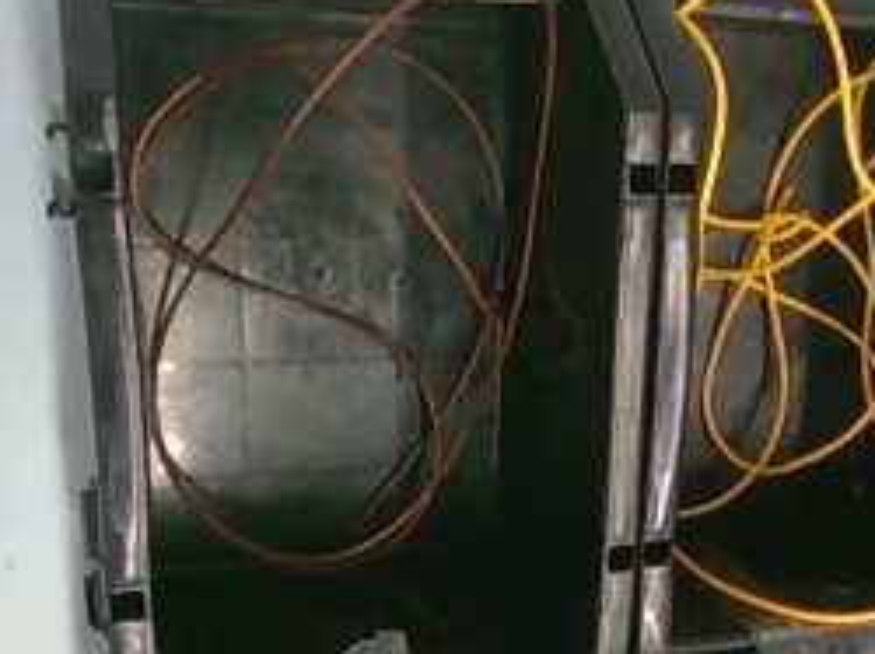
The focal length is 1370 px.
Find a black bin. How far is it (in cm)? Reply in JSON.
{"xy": [292, 407], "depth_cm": 36.3}
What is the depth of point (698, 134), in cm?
30.1
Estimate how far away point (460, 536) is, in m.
0.390
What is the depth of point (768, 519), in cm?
42.5
